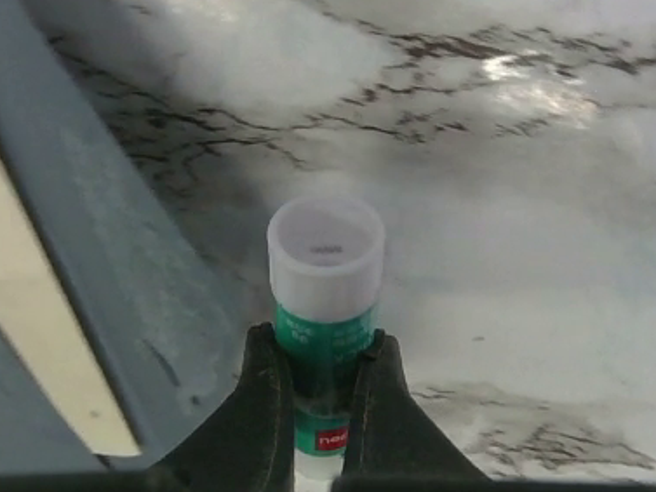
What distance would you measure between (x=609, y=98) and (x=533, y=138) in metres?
0.02

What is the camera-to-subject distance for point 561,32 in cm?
12.4

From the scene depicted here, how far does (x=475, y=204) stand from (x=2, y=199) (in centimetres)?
10.8

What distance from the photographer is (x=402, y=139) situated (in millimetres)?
141

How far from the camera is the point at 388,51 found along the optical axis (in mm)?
130

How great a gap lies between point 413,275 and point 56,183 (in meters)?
0.08

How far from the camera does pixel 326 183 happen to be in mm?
149

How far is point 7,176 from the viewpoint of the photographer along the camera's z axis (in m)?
0.16

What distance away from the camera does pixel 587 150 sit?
0.451 feet

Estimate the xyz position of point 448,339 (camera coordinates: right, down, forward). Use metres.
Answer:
(0.031, 0.024, 0.173)

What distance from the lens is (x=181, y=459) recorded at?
0.08 meters

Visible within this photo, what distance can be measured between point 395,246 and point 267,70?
49 mm

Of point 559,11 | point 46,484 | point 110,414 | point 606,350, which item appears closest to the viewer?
point 46,484

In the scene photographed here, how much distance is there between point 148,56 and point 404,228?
65 millimetres

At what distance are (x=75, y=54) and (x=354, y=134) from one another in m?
0.06

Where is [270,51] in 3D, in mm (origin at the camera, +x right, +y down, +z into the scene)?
(-11, -37, 133)

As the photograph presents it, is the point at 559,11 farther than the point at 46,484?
Yes

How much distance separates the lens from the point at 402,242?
0.514 feet

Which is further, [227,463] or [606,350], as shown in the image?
[606,350]

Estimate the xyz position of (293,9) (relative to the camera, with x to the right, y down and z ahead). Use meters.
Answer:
(-0.006, -0.044, 0.128)

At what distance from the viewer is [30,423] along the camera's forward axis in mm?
210

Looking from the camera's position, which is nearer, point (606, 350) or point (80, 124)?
point (80, 124)

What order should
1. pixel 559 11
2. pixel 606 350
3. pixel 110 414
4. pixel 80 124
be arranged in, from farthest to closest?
pixel 110 414 → pixel 606 350 → pixel 80 124 → pixel 559 11
